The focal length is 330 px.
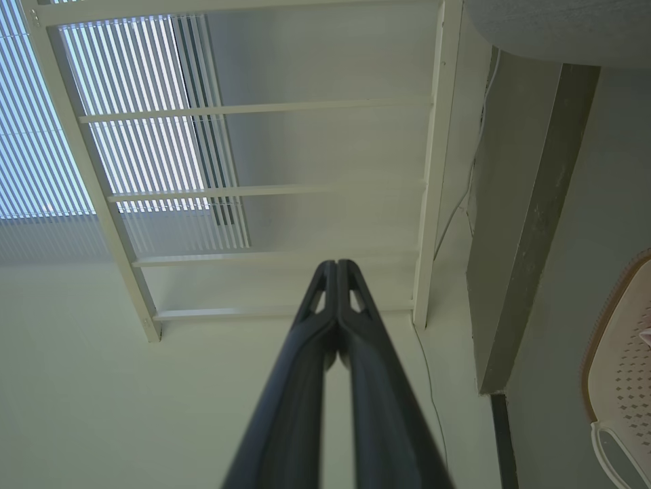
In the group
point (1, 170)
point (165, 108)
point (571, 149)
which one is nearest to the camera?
point (571, 149)

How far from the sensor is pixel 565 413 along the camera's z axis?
71.7 centimetres

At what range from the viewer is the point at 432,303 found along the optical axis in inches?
42.01

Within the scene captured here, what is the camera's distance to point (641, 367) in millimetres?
442

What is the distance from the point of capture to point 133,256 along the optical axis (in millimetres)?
1029

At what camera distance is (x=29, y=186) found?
3.837 feet

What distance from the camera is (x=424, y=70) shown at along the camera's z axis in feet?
3.034

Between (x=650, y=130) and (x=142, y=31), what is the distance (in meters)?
1.013

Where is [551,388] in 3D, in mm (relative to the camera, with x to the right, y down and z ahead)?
(535, 341, 766)

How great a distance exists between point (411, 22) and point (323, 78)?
274 mm

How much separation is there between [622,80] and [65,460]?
5.572ft

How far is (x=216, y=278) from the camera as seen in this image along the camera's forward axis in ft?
3.847

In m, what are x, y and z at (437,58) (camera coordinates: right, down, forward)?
(0.242, -0.399, 0.701)

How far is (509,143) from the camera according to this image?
77.3 centimetres

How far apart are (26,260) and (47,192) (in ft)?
1.000

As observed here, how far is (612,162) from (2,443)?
1.826 m

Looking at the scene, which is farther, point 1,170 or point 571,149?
point 1,170

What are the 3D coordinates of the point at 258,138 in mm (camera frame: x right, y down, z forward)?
(-203, -325, 1014)

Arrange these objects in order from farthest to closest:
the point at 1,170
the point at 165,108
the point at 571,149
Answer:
the point at 1,170 > the point at 165,108 > the point at 571,149

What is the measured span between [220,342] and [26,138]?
0.942 meters

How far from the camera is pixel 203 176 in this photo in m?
0.963

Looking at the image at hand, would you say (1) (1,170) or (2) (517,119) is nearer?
(2) (517,119)

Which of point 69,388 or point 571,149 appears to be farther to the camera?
point 69,388
